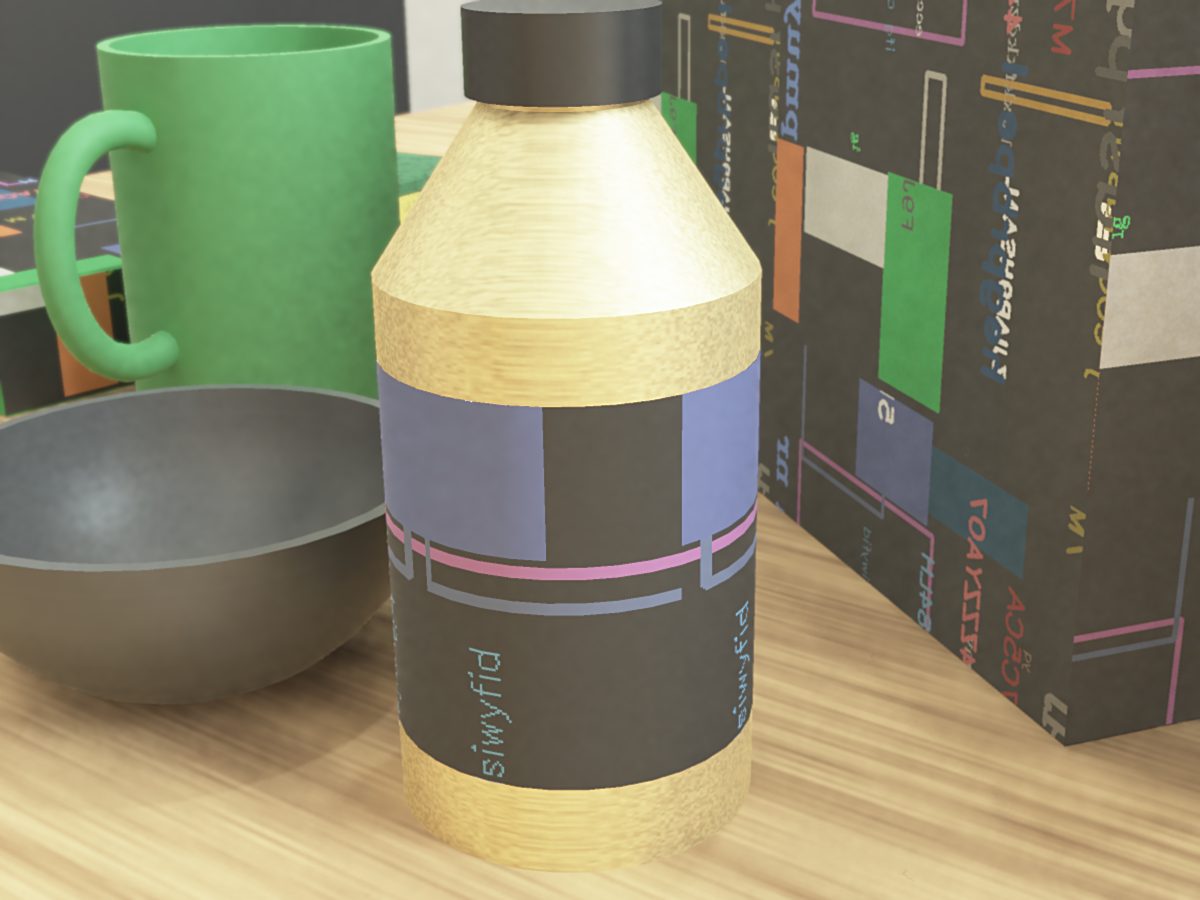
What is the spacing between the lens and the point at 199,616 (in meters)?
0.280

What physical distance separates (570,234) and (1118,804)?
0.136 metres

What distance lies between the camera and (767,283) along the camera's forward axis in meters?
0.391

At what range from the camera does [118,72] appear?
16.87 inches

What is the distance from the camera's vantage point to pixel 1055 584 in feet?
0.951

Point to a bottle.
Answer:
(570, 458)

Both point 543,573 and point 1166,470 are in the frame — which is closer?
point 543,573

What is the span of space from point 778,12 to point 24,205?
0.319 meters

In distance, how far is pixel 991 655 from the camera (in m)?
0.314

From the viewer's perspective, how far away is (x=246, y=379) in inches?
17.53

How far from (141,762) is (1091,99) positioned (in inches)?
7.79

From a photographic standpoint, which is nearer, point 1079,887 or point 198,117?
point 1079,887

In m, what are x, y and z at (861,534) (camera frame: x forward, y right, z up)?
(0.360, 0.057, -0.018)

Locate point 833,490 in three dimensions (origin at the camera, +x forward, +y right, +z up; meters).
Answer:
(0.371, 0.052, -0.009)

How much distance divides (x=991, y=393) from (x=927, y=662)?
58 mm

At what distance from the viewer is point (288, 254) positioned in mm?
436

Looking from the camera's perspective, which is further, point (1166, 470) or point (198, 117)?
point (198, 117)

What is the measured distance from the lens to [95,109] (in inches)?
40.66
